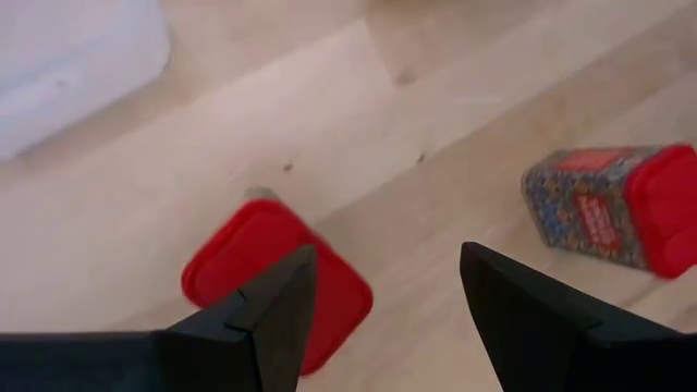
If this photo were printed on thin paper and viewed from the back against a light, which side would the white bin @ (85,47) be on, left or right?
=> right
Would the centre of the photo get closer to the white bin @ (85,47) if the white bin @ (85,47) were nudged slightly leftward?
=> no
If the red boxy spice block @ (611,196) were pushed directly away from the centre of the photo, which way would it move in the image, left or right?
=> right
